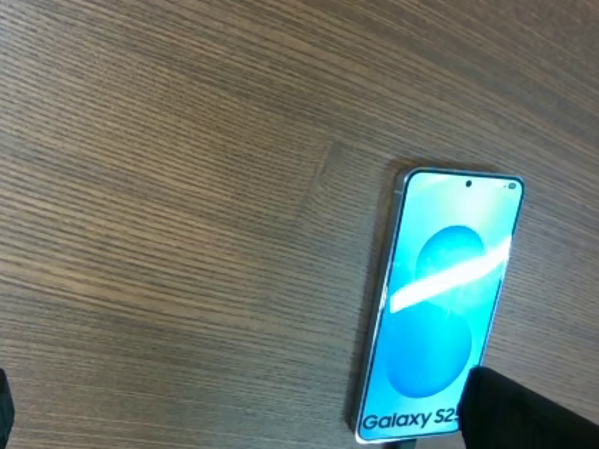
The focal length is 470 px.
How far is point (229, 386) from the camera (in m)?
0.22
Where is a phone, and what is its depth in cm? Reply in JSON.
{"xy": [459, 205], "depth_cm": 22.2}
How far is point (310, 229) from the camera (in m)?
0.21
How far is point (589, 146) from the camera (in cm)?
24.5
